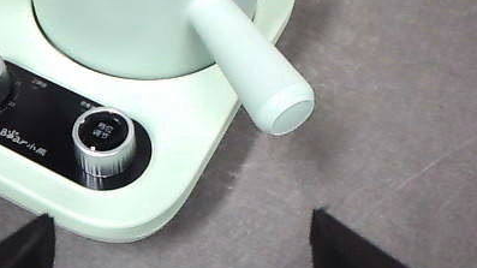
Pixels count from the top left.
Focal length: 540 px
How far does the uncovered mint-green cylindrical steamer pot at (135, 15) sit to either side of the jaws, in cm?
My estimate is 2.5 centimeters to the left.
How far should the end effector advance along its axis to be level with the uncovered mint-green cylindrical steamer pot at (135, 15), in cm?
About 18.4 centimeters.
